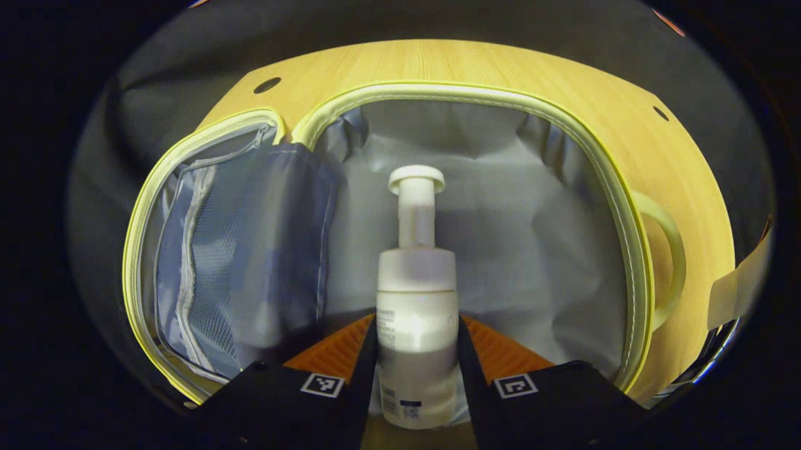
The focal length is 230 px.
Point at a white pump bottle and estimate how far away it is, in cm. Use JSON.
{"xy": [417, 317], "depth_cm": 10.5}
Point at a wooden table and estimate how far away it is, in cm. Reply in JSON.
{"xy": [463, 67], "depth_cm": 29.6}
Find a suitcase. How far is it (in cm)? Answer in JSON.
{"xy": [614, 192], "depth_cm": 11.9}
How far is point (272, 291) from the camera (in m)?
0.100
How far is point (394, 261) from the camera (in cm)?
11.6
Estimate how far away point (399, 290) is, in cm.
11.1
